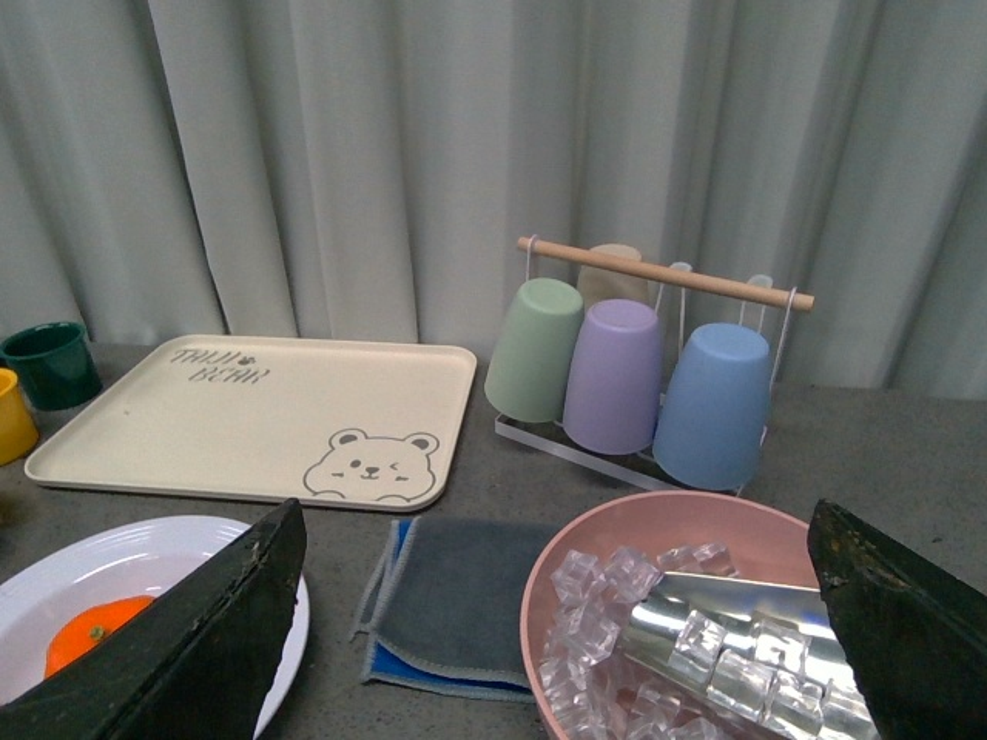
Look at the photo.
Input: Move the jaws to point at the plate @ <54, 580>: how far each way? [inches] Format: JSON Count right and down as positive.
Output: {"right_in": -11.9, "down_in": 9.9}
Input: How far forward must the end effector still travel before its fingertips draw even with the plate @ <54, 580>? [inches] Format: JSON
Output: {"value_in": 8.2}
